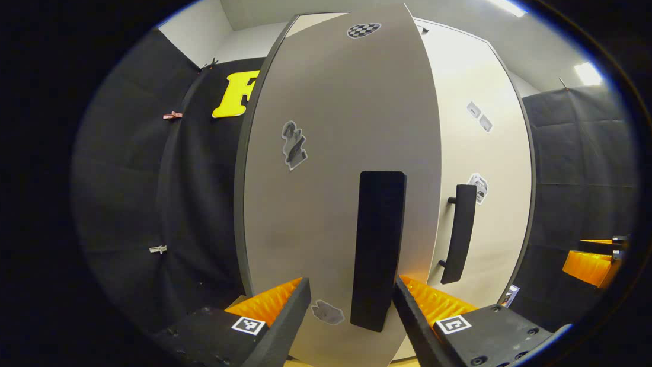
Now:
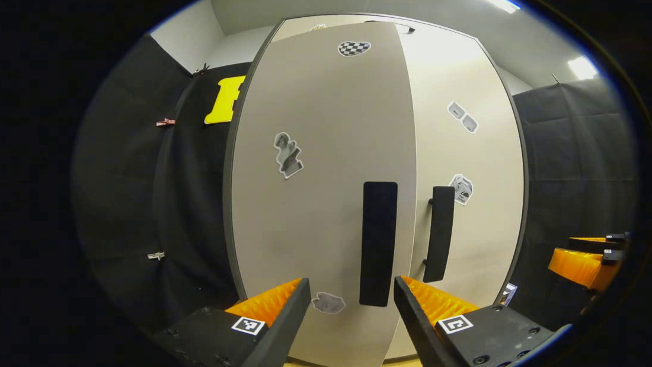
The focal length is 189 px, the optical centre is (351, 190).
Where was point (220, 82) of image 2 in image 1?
[229, 77]
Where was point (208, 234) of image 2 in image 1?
[212, 228]
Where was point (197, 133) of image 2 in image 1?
[204, 127]
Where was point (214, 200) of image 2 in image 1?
[220, 193]
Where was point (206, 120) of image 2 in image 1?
[214, 114]
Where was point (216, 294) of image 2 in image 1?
[218, 287]
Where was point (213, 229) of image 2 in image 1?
[217, 223]
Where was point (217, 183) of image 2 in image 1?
[223, 177]
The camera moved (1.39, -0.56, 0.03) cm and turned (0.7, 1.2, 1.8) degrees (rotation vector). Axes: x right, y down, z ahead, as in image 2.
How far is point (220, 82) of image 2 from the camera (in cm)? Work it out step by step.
Same point in image 1: (229, 77)
Lens distortion: too large to triangulate
Depth by eye ≈ 63.8 cm
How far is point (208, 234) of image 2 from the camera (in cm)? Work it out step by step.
Same point in image 1: (212, 228)
Lens distortion: too large to triangulate
Depth by eye ≈ 65.8 cm
